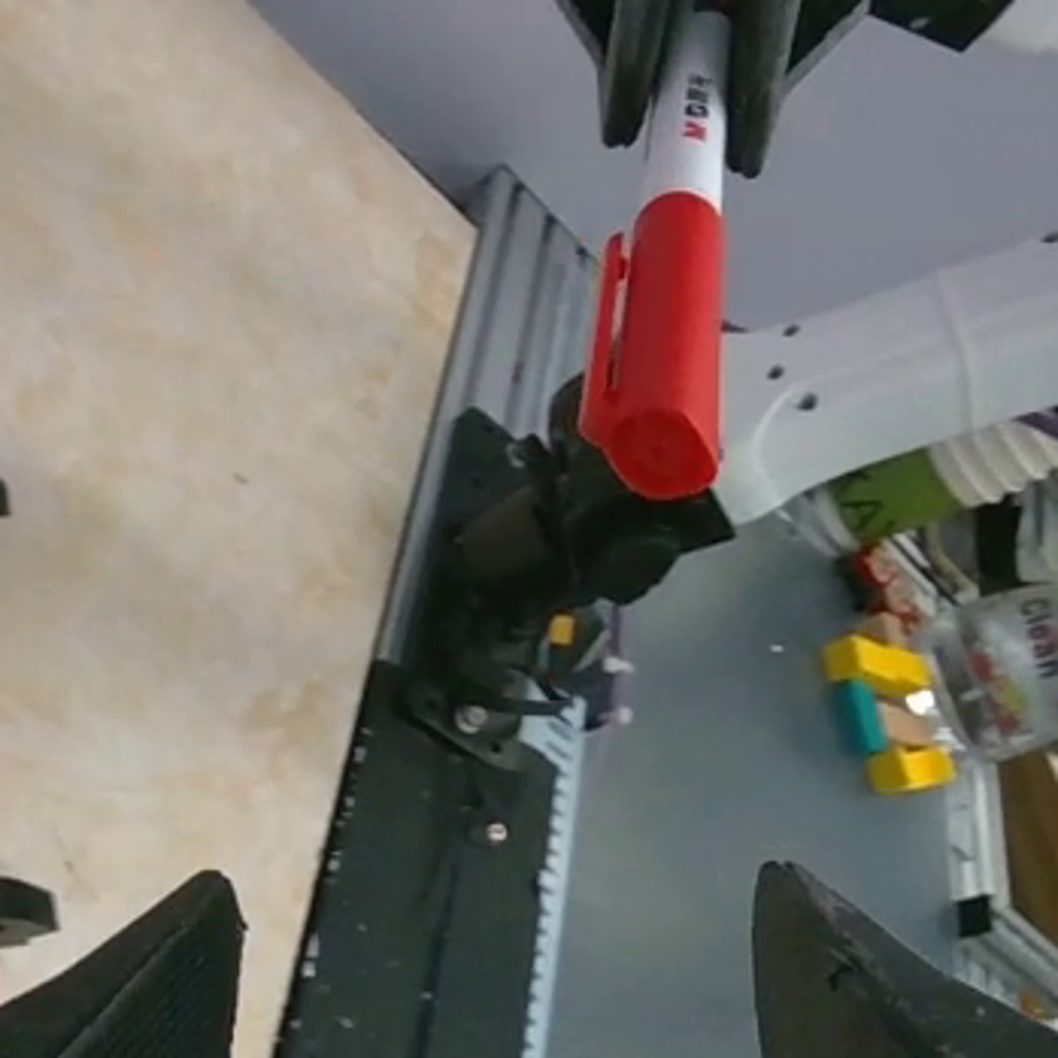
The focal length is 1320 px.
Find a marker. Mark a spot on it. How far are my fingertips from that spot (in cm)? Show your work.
Where the fingertips would meet: at (497, 899), depth ≈ 14.9 cm
Marker: at (659, 325), depth ≈ 14.1 cm
Ahead = object depth - fingertip depth = 14.1 - 14.9 = -0.8 cm
Right of the fingertips ≈ 1.7 cm
Down from the fingertips ≈ -6.3 cm
Straight-line distance = √(ahead² + right² + down²) = √((-0.8)² + 1.7² + (-6.3)²) = 6.6 cm
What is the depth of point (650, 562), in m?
0.558
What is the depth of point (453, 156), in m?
0.801
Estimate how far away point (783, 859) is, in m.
0.779
